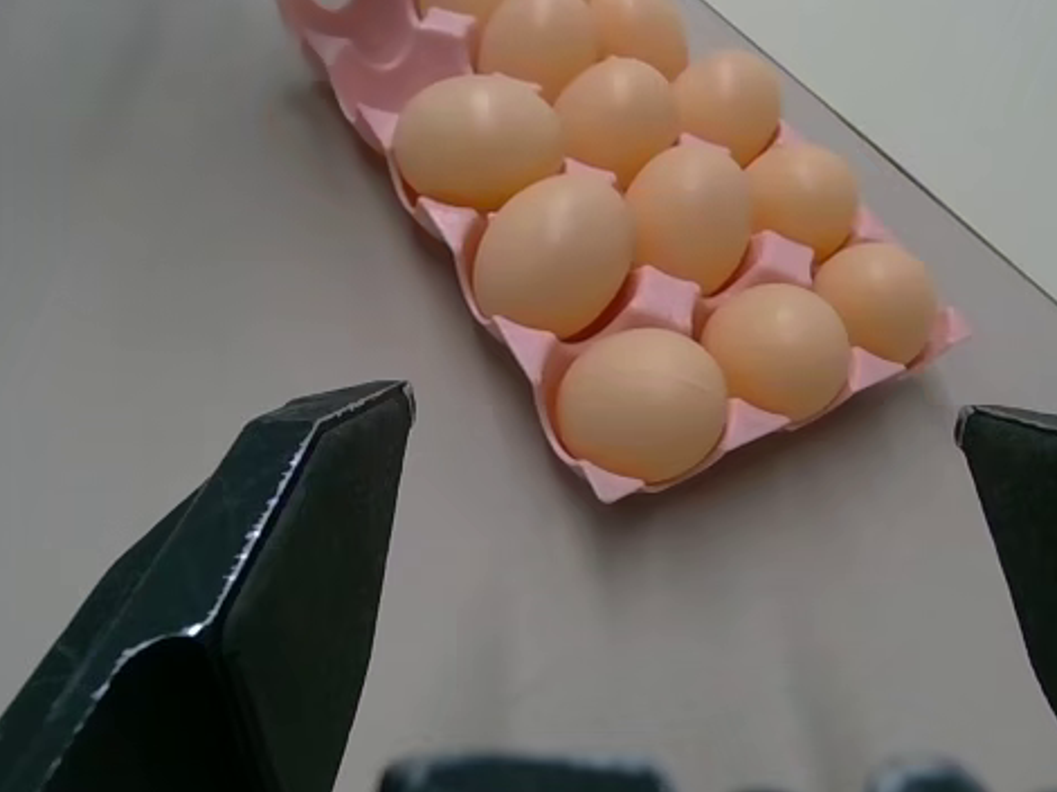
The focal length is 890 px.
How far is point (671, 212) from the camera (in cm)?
25.9
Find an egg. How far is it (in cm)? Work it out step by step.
Position in the image: (644, 392)
Edge pixels: (556, 406), (725, 406)
Size in the image = 725 - 556 = 169 px
Physical size ~ 4.2 cm
Distance = focal length * physical size / size in the image = 890 * 4.2 / 169 = 22.1 cm
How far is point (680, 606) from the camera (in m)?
0.220
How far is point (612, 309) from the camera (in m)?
0.252
